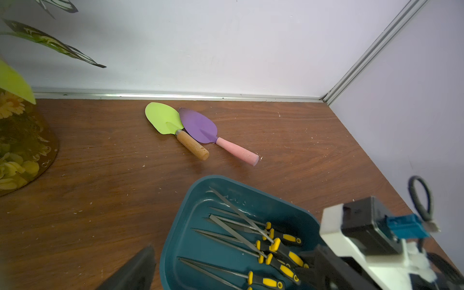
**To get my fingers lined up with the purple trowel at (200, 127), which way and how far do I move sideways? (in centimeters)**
Left 7.4cm.

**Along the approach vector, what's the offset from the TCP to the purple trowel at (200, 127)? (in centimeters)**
31.1cm.

